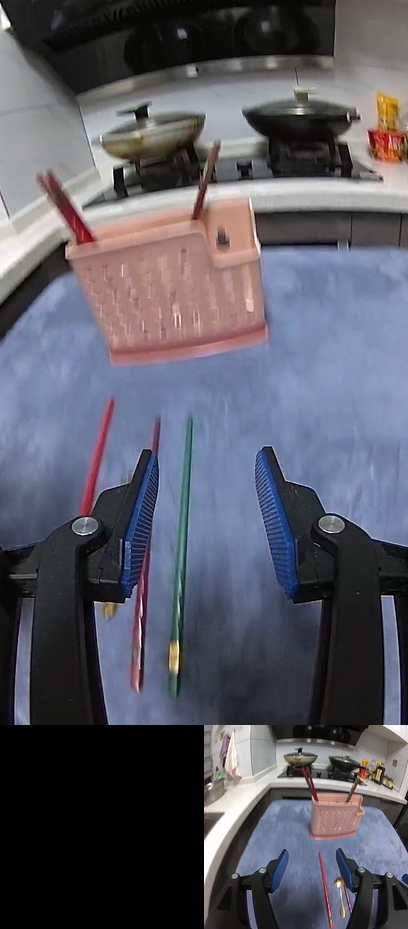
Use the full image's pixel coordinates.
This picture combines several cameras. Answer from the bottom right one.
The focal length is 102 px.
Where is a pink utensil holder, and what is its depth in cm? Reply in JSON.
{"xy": [334, 818], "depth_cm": 31.0}
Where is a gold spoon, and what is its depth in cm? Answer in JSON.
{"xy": [340, 895], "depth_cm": 21.7}
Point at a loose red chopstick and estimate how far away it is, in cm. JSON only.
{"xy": [325, 888], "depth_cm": 23.3}
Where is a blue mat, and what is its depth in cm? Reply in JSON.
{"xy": [281, 832], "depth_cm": 37.6}
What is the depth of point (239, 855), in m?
0.351
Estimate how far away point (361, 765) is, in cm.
102.9
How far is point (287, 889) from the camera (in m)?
0.224
